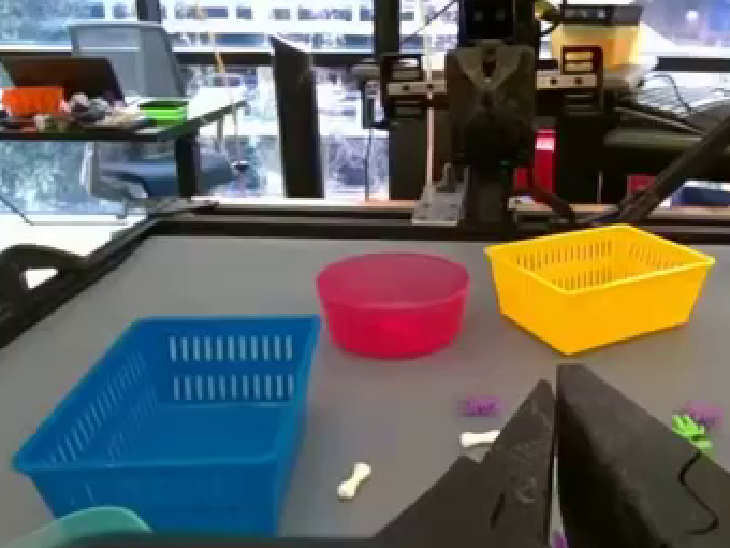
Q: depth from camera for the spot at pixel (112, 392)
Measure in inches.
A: around 15.8 in
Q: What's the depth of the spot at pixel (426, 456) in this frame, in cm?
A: around 39.0 cm
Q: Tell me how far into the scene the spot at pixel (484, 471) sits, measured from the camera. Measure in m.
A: around 0.068 m
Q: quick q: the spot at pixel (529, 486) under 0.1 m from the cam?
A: yes
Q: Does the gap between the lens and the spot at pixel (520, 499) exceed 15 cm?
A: no
